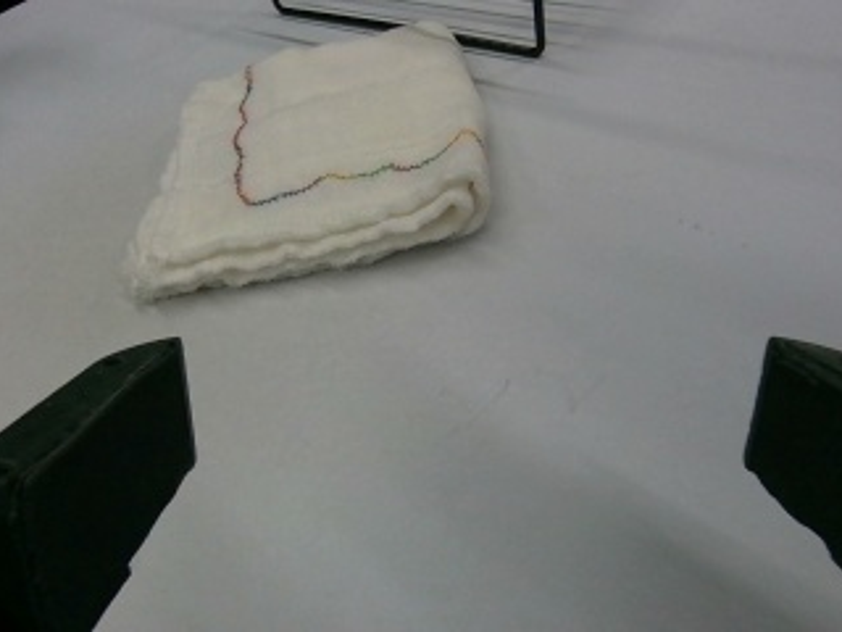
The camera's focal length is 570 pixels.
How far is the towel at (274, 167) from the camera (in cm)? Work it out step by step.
Actual size: about 13.3 cm
Edge pixels: (162, 191), (484, 123)
Apparent size = sqrt((484 - 162)^2 + (191 - 123)^2) = 329 px
Distance = focal length * actual size / apparent size = 570 * 13.3 / 329 = 23.0 cm
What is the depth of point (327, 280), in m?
0.20
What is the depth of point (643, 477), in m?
0.13
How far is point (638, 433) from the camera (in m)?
0.14
